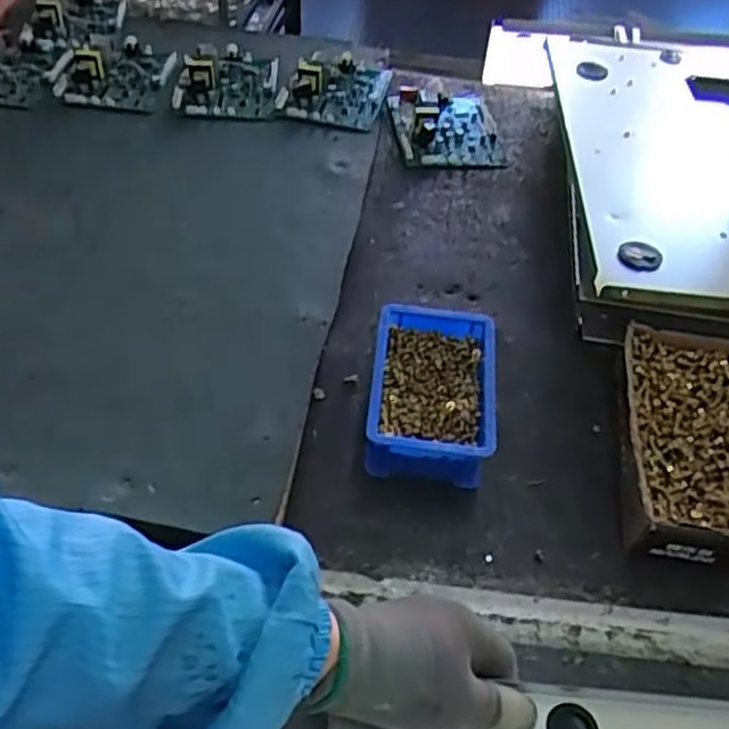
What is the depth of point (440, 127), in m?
0.95
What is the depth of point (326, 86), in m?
1.01
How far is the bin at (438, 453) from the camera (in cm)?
65.4
